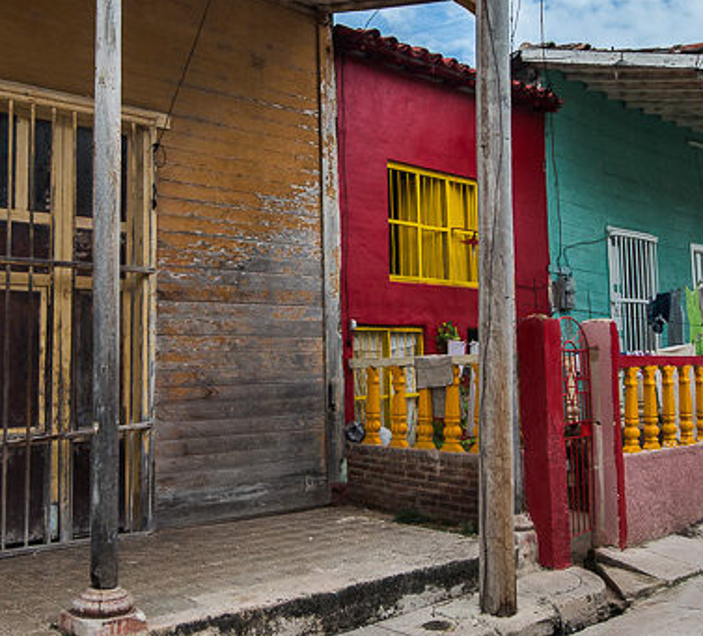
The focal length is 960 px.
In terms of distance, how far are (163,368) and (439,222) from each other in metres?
4.15

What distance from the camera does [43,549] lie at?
626 centimetres

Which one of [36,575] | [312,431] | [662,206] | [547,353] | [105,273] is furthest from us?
[662,206]

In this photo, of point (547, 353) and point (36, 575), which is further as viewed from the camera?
point (547, 353)

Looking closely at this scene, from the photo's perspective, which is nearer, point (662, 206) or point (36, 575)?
point (36, 575)

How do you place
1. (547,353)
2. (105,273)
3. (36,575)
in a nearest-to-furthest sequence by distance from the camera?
(105,273)
(36,575)
(547,353)

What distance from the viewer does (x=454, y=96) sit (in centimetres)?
1046

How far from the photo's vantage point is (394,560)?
609 centimetres

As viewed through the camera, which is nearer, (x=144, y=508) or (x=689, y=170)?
(x=144, y=508)

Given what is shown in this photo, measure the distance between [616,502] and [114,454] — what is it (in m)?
4.32

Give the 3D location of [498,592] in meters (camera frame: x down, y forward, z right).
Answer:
(1.59, 5.71, 0.85)

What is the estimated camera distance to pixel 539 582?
6496 millimetres

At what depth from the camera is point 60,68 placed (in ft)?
21.3

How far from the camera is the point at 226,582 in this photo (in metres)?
5.38

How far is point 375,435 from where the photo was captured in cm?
816

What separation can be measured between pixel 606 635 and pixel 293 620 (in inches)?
80.2

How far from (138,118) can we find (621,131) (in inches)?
322

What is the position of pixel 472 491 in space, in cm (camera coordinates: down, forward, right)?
(128, 723, 89)

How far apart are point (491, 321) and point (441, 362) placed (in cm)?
191

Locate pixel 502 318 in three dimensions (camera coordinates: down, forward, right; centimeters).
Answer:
(0, 575, 89)

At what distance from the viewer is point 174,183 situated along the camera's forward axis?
7.20 metres

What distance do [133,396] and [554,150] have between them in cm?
693

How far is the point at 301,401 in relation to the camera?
26.4 feet
